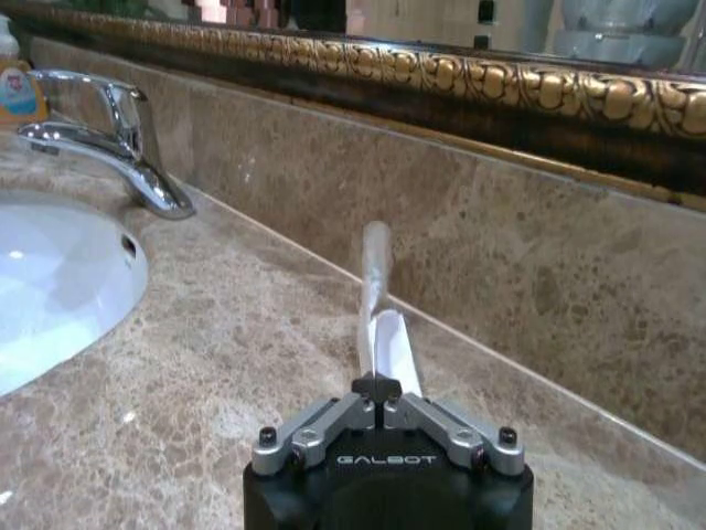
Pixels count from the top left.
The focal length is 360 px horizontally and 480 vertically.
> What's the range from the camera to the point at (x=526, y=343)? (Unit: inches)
about 11.7 in
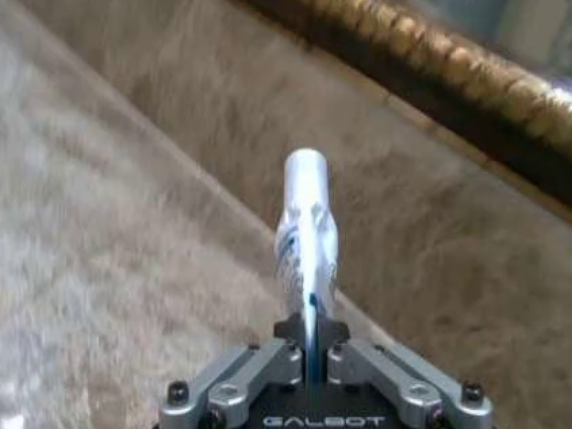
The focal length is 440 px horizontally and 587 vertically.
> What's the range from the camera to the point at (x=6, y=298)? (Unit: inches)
about 10.7 in
